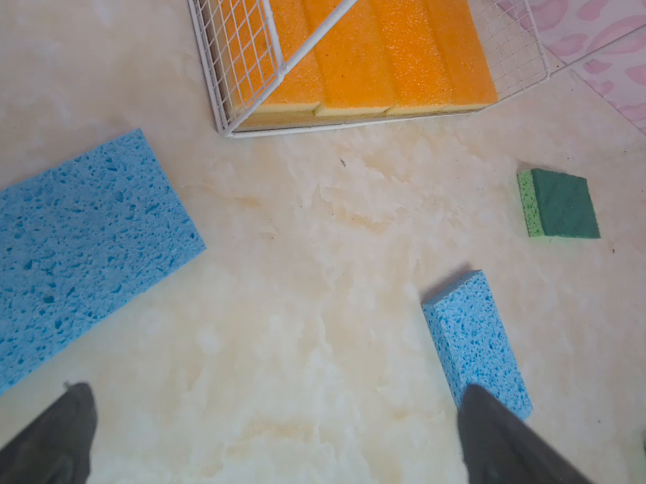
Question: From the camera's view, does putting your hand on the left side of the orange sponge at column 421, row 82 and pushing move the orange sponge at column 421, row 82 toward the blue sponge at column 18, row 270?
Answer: no

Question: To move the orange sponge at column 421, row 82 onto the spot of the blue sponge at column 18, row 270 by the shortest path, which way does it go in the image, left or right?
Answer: left

